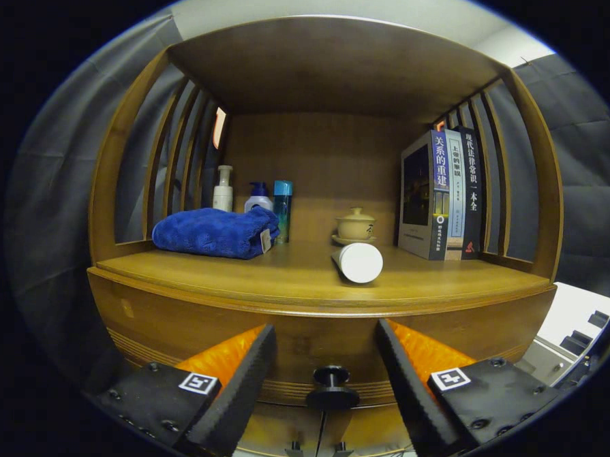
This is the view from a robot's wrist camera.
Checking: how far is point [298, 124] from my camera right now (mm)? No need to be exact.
Approx. 519 millimeters
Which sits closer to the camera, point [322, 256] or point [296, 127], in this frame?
Point [322, 256]
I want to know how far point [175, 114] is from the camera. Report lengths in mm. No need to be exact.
Approx. 324 millimeters
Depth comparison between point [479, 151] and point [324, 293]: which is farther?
Point [479, 151]
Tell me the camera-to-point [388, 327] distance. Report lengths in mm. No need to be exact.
Approx. 128 millimeters
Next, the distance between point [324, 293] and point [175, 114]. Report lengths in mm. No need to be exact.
Approx. 445 millimeters
